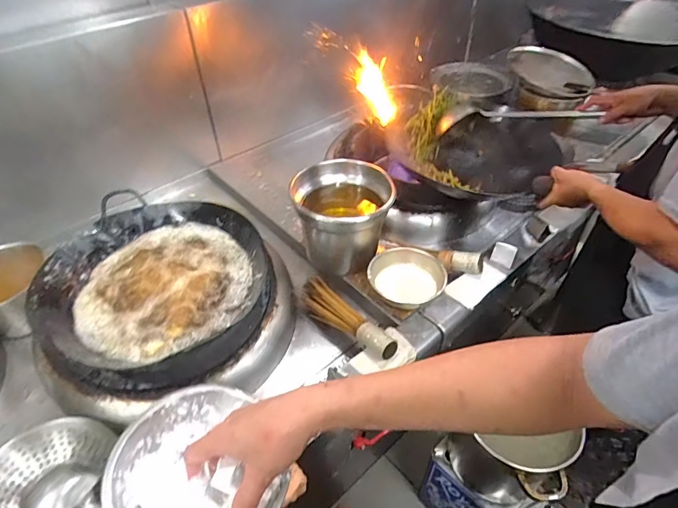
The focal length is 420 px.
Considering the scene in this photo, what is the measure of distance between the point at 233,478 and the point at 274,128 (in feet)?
4.461

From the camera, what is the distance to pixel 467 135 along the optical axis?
46.18 inches

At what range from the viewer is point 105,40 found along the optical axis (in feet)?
3.316

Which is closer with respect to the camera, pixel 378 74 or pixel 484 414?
pixel 484 414

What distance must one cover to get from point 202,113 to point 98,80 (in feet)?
1.030

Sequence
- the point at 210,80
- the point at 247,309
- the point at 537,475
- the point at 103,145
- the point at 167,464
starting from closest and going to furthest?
1. the point at 167,464
2. the point at 247,309
3. the point at 537,475
4. the point at 103,145
5. the point at 210,80

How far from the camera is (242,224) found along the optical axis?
37.15 inches

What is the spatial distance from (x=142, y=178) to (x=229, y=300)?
2.112ft

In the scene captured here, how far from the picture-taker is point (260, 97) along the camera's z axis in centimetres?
147.9

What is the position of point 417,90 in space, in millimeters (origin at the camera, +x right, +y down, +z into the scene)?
(283, -589, 1525)

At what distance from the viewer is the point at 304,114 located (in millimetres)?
1537

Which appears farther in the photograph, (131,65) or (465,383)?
(131,65)

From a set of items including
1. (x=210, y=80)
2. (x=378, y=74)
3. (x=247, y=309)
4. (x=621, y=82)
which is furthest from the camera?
(x=621, y=82)

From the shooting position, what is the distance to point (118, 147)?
3.830ft

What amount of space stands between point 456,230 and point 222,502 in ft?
3.069

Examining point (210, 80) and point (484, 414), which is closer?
point (484, 414)

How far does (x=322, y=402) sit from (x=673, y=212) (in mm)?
639

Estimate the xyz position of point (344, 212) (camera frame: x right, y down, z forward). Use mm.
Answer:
(12, -102, 1034)

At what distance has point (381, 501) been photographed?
1317mm

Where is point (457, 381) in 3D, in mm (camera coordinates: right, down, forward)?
(108, 117, 388)

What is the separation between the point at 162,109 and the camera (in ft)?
3.977

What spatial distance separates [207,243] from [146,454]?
0.571 m

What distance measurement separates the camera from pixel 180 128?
127.8 centimetres
